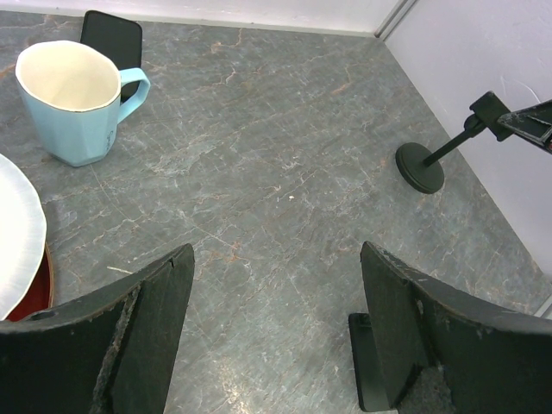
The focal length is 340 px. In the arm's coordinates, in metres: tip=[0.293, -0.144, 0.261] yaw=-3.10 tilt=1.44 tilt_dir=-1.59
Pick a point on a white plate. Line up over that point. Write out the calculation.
White plate: at (21, 215)
Going straight down, the gripper lands at: (181, 343)
Offset right in the image: about -0.156 m
Offset up in the image: about 0.081 m
Image right, in the arm's axes = (cos(yaw), sin(yaw)) = (cos(-3.10), sin(-3.10)) = (-0.999, -0.042)
Image up, in the arm's axes = (-sin(yaw), cos(yaw)) = (0.042, -0.999)
Move = offset right * image right + offset up * image up = -0.156 * (-0.999, -0.042) + 0.081 * (0.042, -0.999) = (0.159, -0.074) m
New position = tip + move = (0.293, -0.144) + (0.159, -0.074) = (0.452, -0.218) m
Length of the move = sqrt(0.159^2 + (-0.074)^2) = 0.175 m
Already lined up (within 0.02 m)? 0.175 >= 0.02, so no
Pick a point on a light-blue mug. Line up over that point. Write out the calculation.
Light-blue mug: at (70, 84)
Going straight down, the gripper lands at: (181, 343)
Offset right in the image: about -0.159 m
Offset up in the image: about 0.223 m
Image right, in the arm's axes = (cos(yaw), sin(yaw)) = (cos(-3.10), sin(-3.10)) = (-0.999, -0.042)
Image up, in the arm's axes = (-sin(yaw), cos(yaw)) = (0.042, -0.999)
Move = offset right * image right + offset up * image up = -0.159 * (-0.999, -0.042) + 0.223 * (0.042, -0.999) = (0.168, -0.216) m
New position = tip + move = (0.293, -0.144) + (0.168, -0.216) = (0.461, -0.360) m
Length of the move = sqrt(0.168^2 + (-0.216)^2) = 0.274 m
Already lined up (within 0.02 m)? 0.274 >= 0.02, so no
